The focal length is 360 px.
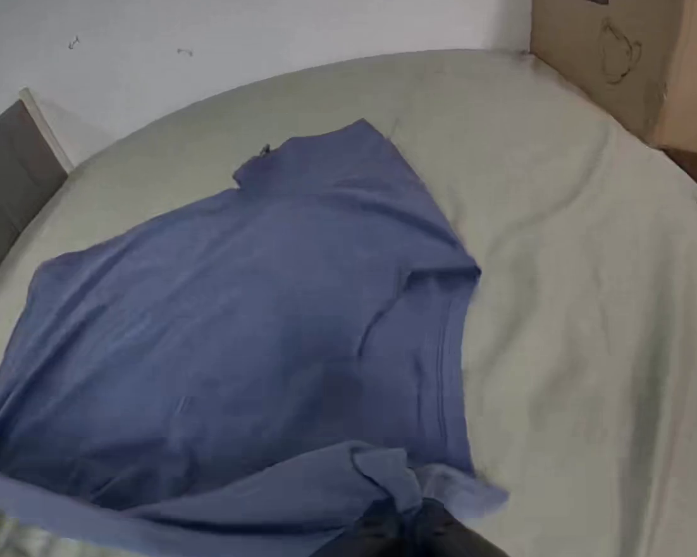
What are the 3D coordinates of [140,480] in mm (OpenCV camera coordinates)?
(-164, 139, 214)

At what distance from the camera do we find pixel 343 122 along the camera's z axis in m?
0.537

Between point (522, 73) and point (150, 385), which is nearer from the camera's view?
point (150, 385)

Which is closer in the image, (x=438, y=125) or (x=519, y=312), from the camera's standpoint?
(x=519, y=312)

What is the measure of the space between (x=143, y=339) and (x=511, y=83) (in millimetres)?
708

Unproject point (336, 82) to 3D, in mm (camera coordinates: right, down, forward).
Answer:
(-38, -422, 714)

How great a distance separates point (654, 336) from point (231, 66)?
109.7 centimetres

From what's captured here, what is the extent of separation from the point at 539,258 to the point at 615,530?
0.218 m

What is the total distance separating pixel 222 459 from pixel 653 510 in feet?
0.931

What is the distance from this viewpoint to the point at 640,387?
0.182 metres

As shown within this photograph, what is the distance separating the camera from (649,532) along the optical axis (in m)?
0.119

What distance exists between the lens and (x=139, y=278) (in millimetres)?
388

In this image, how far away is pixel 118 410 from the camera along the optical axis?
268mm

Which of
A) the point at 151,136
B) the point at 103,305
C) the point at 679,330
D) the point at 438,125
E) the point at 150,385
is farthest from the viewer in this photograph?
the point at 151,136

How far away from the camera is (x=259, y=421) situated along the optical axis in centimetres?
22.7

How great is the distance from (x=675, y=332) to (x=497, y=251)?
166 mm

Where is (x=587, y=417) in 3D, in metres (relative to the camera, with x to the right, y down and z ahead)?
(0.151, 0.083, 0.180)

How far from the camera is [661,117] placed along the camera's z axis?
364 mm

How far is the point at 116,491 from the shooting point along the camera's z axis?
0.209 m

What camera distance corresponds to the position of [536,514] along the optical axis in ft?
0.492

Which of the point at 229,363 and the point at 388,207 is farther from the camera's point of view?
the point at 388,207

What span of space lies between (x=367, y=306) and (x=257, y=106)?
635 millimetres

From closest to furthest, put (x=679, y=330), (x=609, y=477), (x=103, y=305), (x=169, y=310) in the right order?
(x=609, y=477) < (x=679, y=330) < (x=169, y=310) < (x=103, y=305)
